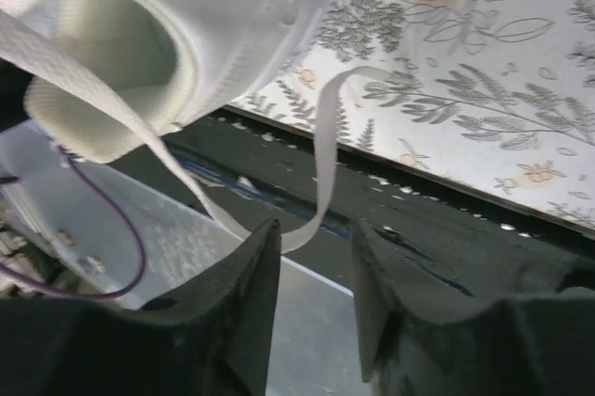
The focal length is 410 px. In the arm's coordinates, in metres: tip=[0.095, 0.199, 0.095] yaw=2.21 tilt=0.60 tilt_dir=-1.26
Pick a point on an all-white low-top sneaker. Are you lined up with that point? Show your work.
All-white low-top sneaker: pixel (186, 19)
Spot straight below the gripper: (412, 114)
Error right in the picture ~ -0.043 m
Error up in the picture ~ 0.068 m
Picture right, in the arm's axes = (cos(yaw), sin(yaw)) = (cos(2.21), sin(2.21)) = (-0.597, 0.803)
Picture up, in the arm's axes = (-sin(yaw), cos(yaw)) = (-0.803, -0.597)
Move = error right * picture right + error up * picture up = -0.043 * (-0.597, 0.803) + 0.068 * (-0.803, -0.597) = (-0.029, -0.075) m
New position = tip + move = (0.095, 0.199) + (-0.029, -0.075) = (0.066, 0.124) m
Length of the move = sqrt((-0.029)**2 + (-0.075)**2) = 0.080 m
Lined up (within 0.02 m)? 0.080 >= 0.02, so no
